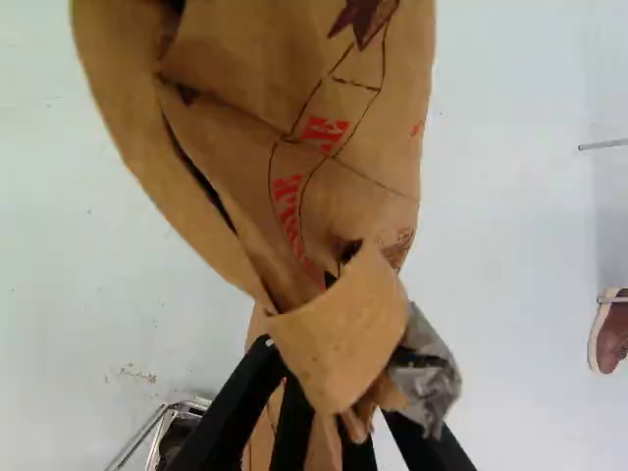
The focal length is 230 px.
Query: I'm trying to tell which is farther from the camera, the spot at (144, 343) or the spot at (503, 235).
Result: the spot at (503, 235)
Query: Range to the spot at (91, 167)? Use millimeters.
Result: 645 millimeters
Query: Which is closer to where the photo was taken from, the spot at (61, 149) or the spot at (470, 84)?
Result: the spot at (61, 149)
